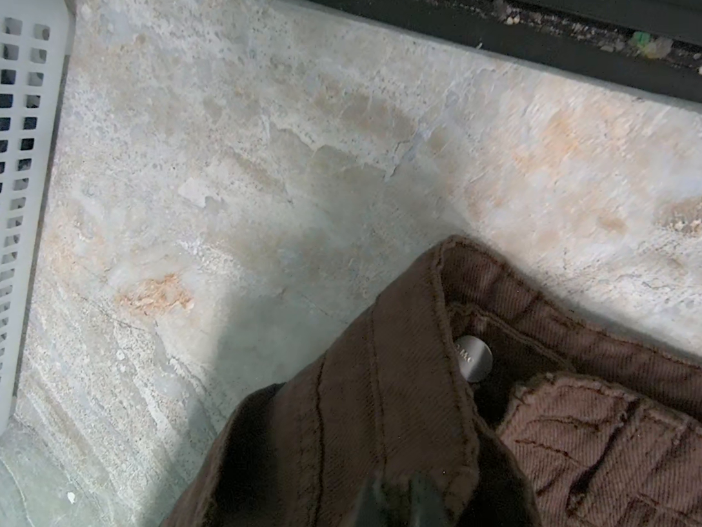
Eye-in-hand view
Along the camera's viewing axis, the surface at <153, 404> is 26.5 cm out.
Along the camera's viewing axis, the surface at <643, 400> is 14.4 cm out.
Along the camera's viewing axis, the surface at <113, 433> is 28.7 cm out.
